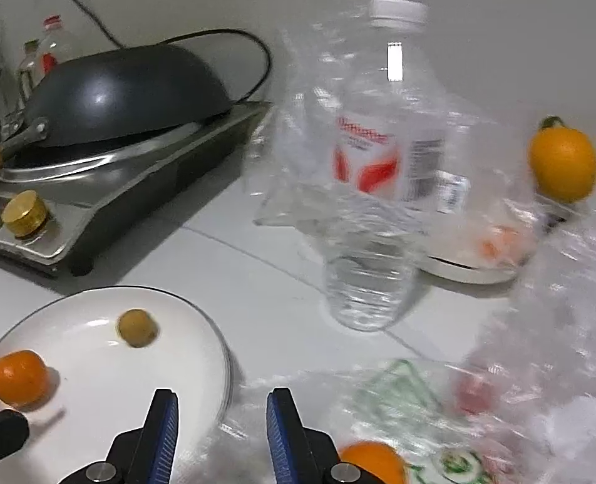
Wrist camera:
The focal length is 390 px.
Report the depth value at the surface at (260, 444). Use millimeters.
163 mm
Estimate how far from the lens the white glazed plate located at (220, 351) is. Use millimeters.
220 mm
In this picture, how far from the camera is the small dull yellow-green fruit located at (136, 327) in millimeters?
239 mm
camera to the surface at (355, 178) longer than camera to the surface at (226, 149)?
no
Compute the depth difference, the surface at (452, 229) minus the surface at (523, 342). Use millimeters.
119 mm
